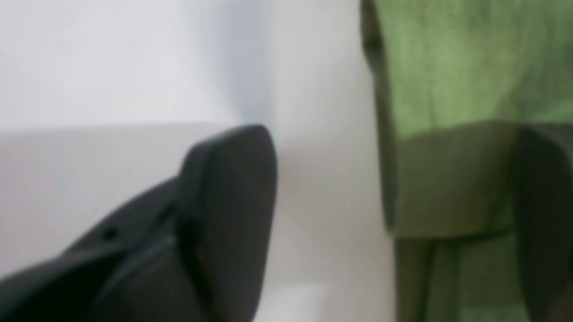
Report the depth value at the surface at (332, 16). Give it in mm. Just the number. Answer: 121
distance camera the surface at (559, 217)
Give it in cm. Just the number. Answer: 7.4
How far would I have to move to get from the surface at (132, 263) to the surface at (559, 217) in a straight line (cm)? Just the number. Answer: 6.7
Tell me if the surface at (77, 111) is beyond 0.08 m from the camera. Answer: yes
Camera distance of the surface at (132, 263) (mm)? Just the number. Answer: 77
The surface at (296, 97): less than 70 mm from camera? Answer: no
